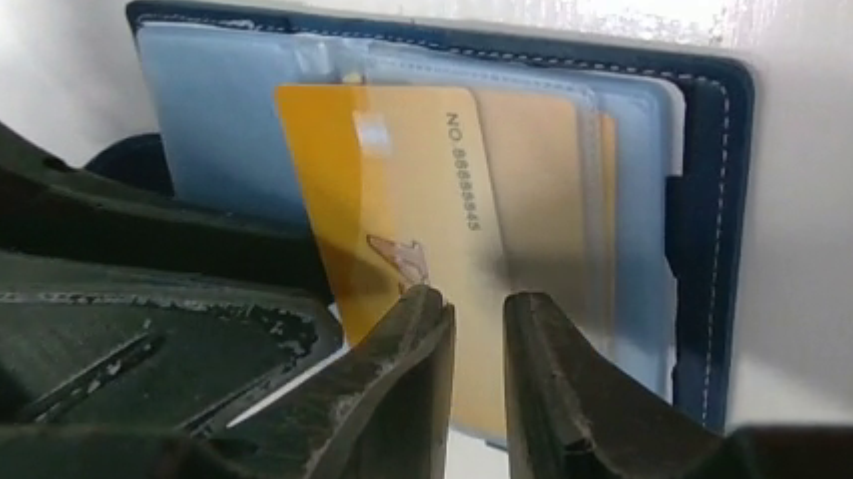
(1) How far is the thin tan credit card at [389, 159] from the end of the gripper fingers? [millimeters]
Solution: 38 millimetres.
(2) Does the end effector need a leftward or rightward shift to align with the card holder at [701, 195]?
Solution: Right.
